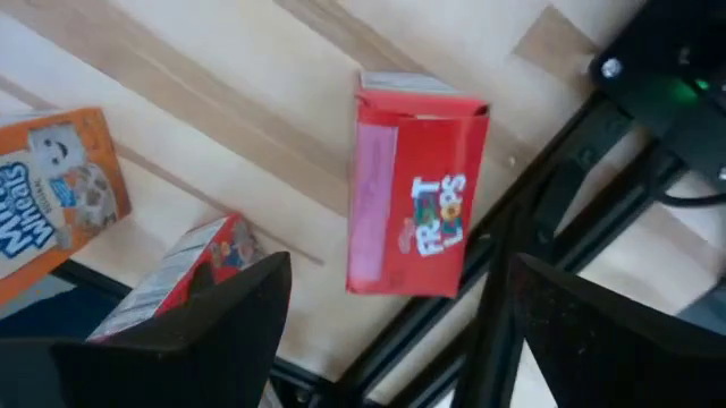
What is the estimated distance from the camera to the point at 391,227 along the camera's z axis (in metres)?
0.124

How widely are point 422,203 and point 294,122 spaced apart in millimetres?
137

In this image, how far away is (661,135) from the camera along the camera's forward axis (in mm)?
210

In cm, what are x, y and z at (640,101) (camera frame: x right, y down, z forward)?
(15.3, -5.8, 20.2)

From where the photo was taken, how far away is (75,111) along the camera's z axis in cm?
20.4

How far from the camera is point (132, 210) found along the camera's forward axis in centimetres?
25.6

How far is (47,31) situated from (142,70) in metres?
0.054

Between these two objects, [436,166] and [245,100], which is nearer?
[436,166]

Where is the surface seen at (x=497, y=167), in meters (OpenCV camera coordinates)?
(0.088, -0.025, 0.243)

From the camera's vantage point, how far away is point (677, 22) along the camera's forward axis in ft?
0.606

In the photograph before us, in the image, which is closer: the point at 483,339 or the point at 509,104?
the point at 483,339

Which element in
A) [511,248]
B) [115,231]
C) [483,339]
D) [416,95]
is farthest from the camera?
[115,231]

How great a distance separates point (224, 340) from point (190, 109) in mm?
202

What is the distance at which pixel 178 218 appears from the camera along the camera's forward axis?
0.849 ft

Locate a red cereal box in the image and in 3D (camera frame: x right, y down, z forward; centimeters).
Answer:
(419, 186), at (1.7, -0.6, 11.9)

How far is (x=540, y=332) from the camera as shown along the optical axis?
88 millimetres

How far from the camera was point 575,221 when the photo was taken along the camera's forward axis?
251mm

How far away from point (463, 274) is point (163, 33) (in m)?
0.244
